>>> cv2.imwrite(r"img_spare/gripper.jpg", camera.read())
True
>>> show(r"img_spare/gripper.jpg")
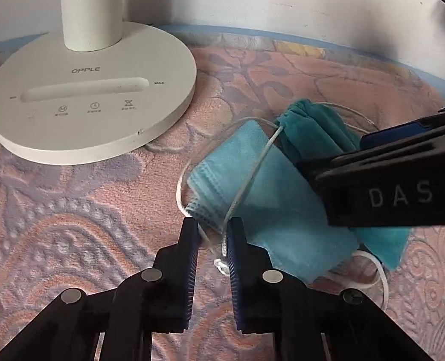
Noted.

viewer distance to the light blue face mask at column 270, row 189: 129 mm.
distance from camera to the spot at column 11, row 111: 115 mm.
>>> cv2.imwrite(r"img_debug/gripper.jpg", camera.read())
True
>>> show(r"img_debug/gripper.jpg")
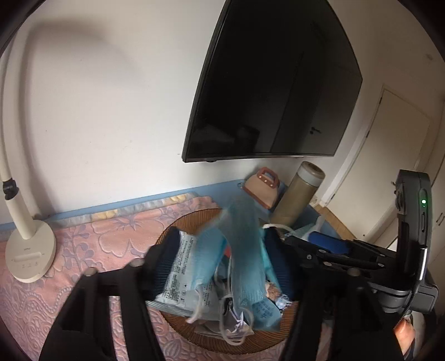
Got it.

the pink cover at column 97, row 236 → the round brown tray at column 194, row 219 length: 204 mm.
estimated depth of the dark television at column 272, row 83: 283 mm.
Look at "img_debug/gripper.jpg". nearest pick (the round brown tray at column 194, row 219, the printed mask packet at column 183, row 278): The printed mask packet.
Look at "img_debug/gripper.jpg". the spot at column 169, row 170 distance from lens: 410 mm.
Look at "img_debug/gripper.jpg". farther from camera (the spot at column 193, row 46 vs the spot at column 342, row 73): The spot at column 342, row 73.
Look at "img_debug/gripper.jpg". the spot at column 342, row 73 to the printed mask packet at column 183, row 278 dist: 752 mm.
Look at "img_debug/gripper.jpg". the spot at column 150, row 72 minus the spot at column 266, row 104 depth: -70 mm.
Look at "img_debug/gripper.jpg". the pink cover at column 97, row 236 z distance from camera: 263 mm.
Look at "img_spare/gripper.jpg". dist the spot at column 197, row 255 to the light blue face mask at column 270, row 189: 48 mm.
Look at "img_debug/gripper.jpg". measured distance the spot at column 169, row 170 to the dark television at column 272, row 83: 309 mm.
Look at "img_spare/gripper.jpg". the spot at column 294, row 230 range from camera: 124 mm.
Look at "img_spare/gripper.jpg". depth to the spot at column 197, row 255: 111 mm.
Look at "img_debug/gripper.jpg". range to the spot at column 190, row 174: 458 mm.
